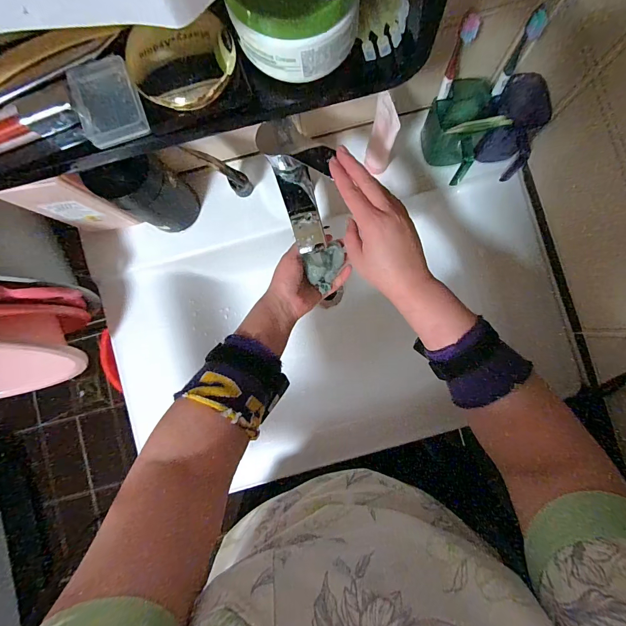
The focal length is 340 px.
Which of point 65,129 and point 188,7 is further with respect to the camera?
point 65,129

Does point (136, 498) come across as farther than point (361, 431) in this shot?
No

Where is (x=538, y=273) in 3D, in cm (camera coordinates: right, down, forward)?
(36.5, -6.3, 51.6)

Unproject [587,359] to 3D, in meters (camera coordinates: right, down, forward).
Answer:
(0.422, 0.071, 0.485)

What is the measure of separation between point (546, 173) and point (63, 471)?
1847mm

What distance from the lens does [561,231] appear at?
46.2cm

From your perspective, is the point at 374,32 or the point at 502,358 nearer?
the point at 374,32

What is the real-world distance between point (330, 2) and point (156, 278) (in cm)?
46.1

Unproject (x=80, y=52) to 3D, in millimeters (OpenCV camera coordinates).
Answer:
(-171, -195, 270)

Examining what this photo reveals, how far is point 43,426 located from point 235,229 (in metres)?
1.421

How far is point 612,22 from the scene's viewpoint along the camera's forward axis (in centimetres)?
31.9

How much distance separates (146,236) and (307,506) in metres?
0.448

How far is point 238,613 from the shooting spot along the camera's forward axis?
0.224 m

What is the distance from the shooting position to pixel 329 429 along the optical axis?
1.898ft

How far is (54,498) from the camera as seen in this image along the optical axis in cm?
141.1

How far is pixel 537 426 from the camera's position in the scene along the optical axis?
314 mm

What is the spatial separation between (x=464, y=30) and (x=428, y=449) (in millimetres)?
542

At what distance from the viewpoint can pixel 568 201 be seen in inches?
17.05

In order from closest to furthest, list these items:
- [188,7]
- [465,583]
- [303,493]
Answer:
[188,7] < [465,583] < [303,493]

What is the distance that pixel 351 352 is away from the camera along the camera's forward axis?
66.6cm

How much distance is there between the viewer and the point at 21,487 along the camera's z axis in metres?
1.362

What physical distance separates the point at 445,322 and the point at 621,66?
0.323 m

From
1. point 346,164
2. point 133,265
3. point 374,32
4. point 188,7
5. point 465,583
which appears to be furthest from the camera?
point 133,265
